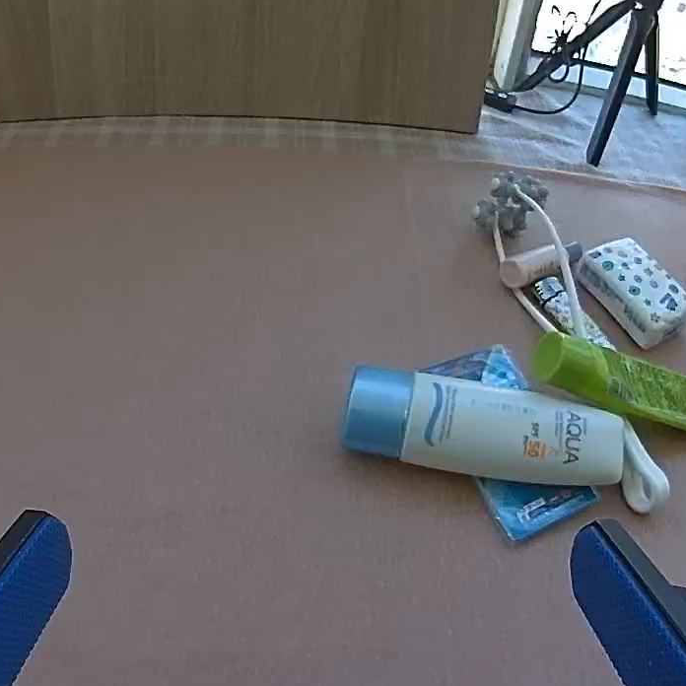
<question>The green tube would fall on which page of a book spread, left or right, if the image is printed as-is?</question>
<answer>right</answer>
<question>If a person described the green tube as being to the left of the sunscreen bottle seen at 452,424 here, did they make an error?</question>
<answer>yes</answer>
